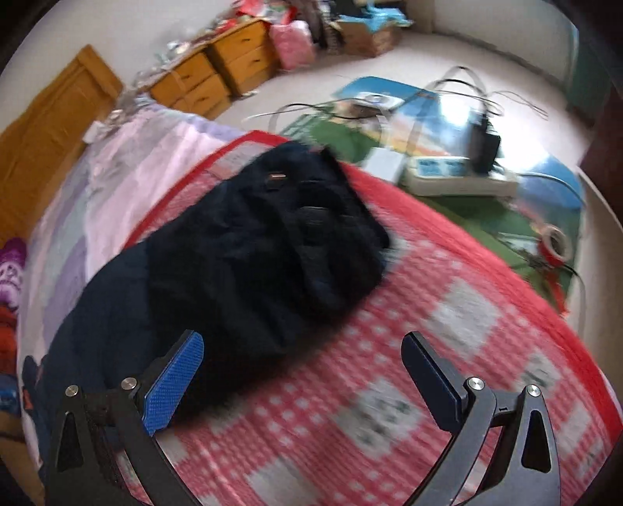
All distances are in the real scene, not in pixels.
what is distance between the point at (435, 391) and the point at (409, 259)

About 8.4 cm

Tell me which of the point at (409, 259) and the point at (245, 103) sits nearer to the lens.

The point at (409, 259)

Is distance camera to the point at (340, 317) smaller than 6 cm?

No

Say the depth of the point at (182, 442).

About 11.9 cm

